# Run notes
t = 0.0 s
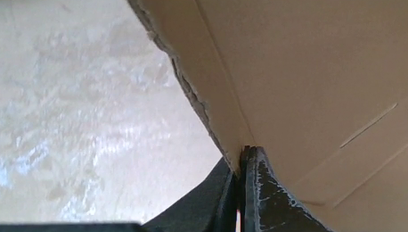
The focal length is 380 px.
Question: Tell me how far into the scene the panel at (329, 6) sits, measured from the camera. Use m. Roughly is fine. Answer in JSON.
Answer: {"value_m": 0.16}

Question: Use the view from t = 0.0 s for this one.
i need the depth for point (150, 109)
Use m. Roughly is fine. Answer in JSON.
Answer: {"value_m": 0.37}

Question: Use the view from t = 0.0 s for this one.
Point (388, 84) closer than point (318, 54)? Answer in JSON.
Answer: {"value": false}

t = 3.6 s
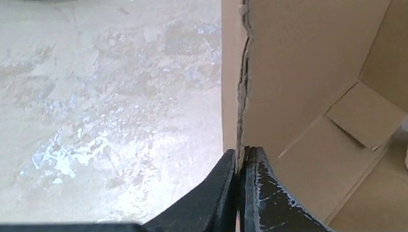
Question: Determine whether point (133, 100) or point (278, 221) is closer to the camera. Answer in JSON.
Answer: {"value": "point (278, 221)"}

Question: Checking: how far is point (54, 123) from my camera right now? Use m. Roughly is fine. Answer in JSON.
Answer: {"value_m": 0.39}

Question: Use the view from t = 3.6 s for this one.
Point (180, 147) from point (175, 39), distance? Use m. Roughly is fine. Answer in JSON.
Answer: {"value_m": 0.12}

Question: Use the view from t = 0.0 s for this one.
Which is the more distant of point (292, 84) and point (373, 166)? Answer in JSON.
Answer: {"value": "point (373, 166)"}

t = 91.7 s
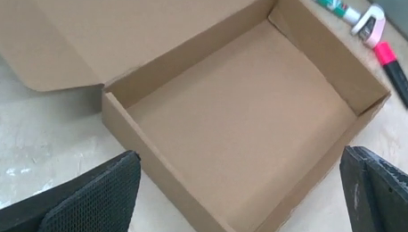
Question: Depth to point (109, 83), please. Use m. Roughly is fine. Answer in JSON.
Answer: {"value_m": 0.34}

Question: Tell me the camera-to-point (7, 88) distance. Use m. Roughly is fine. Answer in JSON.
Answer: {"value_m": 0.38}

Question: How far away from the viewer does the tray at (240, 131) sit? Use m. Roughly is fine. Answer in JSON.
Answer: {"value_m": 0.42}

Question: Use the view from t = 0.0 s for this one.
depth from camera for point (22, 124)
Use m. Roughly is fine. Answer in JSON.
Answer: {"value_m": 0.38}

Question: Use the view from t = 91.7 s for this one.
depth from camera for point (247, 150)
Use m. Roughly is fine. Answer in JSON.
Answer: {"value_m": 0.41}

